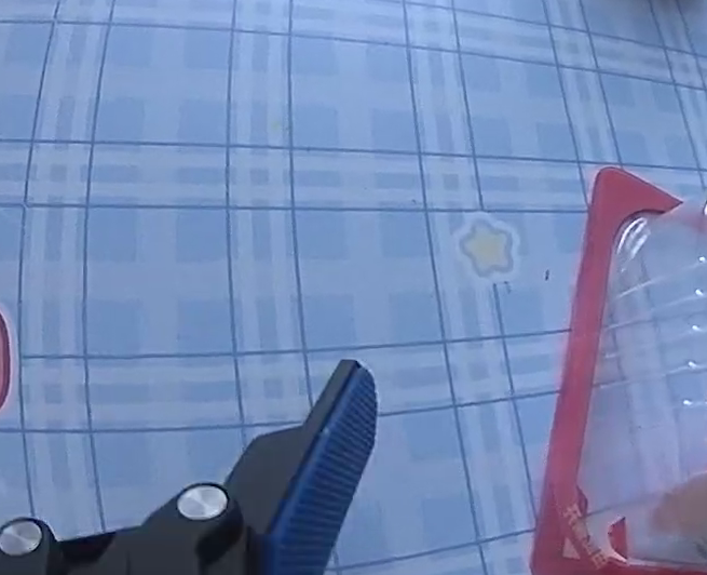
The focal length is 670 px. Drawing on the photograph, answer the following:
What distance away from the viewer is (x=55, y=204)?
0.148 meters

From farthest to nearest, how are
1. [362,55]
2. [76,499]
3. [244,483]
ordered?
[362,55] > [76,499] > [244,483]

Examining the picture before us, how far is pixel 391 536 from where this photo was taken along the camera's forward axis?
0.486 feet

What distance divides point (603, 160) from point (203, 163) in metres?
0.119

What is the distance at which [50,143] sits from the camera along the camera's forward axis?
5.92 inches

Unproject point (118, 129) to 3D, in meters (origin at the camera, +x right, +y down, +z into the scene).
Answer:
(-0.060, -0.036, 0.156)

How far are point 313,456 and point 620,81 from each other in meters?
0.172

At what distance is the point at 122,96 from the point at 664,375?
0.149m

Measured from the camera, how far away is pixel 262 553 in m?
0.076

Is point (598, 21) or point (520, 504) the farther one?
point (598, 21)

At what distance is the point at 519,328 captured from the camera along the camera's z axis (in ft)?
0.559

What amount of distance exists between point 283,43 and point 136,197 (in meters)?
0.059

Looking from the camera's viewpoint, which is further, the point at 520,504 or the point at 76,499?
the point at 520,504

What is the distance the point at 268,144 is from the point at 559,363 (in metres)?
0.095

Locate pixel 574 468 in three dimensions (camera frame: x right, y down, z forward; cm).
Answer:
(5.5, 4.8, 16.3)

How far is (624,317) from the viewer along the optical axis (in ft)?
0.573

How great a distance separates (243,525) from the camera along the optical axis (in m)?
0.080

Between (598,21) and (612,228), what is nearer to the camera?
(612,228)

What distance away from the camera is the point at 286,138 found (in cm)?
16.7

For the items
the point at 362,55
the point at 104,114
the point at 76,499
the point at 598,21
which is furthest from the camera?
the point at 598,21

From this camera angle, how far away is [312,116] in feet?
0.559

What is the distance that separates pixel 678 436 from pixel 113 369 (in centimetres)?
13.0

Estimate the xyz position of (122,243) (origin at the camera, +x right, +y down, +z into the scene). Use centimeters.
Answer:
(-5.5, -0.9, 15.0)
